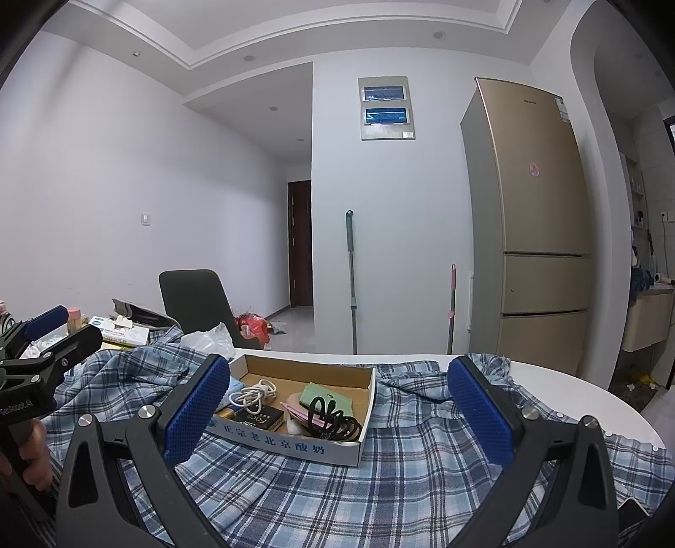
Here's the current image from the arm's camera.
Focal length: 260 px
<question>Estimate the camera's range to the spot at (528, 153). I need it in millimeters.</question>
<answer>~776 millimeters.</answer>
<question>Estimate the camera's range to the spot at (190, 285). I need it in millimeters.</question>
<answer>~1005 millimeters.</answer>
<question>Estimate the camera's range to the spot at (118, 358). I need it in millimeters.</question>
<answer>~317 millimeters.</answer>
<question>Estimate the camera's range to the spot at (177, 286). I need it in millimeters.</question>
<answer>~1003 millimeters.</answer>
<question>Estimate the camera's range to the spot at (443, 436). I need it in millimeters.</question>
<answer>~258 millimeters.</answer>
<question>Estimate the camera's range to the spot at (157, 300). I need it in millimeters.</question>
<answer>~1710 millimeters.</answer>
